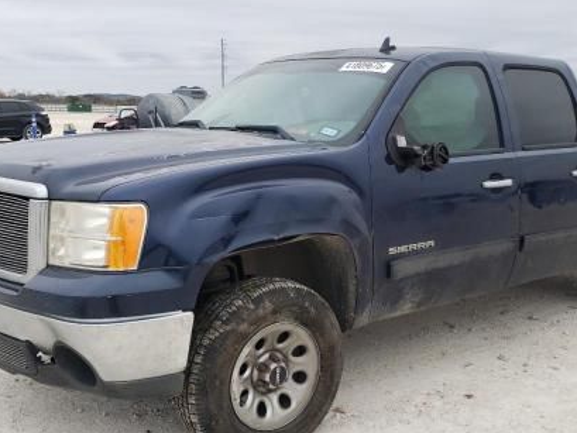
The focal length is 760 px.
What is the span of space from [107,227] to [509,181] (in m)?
2.55

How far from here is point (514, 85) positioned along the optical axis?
4887 millimetres

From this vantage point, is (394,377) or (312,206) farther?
(394,377)

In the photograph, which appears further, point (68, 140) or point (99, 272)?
point (68, 140)

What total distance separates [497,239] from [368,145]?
1.16m

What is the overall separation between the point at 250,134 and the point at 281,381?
4.64ft

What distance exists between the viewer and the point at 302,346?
144 inches

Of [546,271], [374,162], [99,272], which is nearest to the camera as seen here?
[99,272]

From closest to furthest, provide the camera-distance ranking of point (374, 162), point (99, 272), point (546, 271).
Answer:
point (99, 272) < point (374, 162) < point (546, 271)

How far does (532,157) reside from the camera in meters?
4.76

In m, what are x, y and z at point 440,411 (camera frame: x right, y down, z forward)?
(0.83, 1.06, 4.07)

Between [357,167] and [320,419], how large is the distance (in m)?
1.27

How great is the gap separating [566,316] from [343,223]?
291cm

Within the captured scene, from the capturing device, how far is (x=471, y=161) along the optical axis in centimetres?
438

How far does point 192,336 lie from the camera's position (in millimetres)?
3347

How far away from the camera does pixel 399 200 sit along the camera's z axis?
3.98 metres

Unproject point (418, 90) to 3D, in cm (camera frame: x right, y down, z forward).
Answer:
(72, -69, 423)

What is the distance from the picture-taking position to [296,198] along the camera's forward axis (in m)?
3.52

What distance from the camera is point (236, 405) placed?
342 cm

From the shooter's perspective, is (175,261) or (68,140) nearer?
(175,261)

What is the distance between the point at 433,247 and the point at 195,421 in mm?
1637

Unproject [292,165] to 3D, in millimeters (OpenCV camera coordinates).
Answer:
(21, -236, 3581)

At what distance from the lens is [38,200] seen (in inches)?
127
